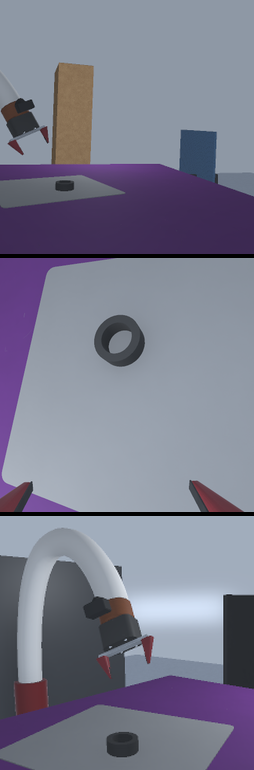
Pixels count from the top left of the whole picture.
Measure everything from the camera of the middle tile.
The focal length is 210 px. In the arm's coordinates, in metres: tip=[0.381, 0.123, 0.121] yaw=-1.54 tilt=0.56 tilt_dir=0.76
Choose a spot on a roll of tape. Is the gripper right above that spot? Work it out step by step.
Roll of tape: at (110, 331)
Where the gripper would land: (152, 458)
Offset right in the image ≈ -0.039 m
Offset up in the image ≈ 0.126 m
Image right, in the arm's axes = (cos(yaw), sin(yaw)) = (cos(-1.54), sin(-1.54)) = (0.031, -1.000)
Image up, in the arm's axes = (-sin(yaw), cos(yaw)) = (1.000, 0.031)
Move = offset right * image right + offset up * image up = -0.039 * (0.031, -1.000) + 0.126 * (1.000, 0.031) = (0.125, 0.043) m
Goal = tip + move = (0.381, 0.123) + (0.125, 0.043) = (0.506, 0.166) m
Length of the move = sqrt(0.125^2 + 0.043^2) = 0.132 m
Lined up (within 0.02 m)? 0.132 >= 0.02, so no
